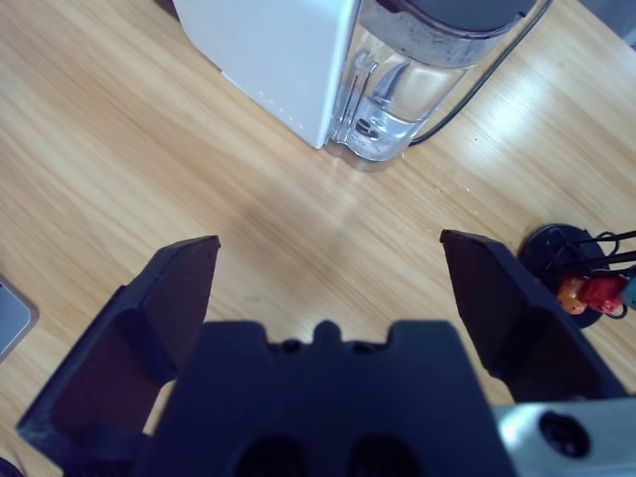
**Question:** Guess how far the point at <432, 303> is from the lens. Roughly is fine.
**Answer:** Depth: 11 in.

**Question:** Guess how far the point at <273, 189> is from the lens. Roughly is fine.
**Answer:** Depth: 11 in.

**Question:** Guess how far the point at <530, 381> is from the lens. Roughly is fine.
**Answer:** Depth: 3 in.

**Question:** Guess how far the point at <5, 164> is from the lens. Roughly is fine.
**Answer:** Depth: 10 in.

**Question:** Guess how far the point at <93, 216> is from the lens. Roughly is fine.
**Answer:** Depth: 10 in.

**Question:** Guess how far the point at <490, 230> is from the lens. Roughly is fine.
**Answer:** Depth: 12 in.

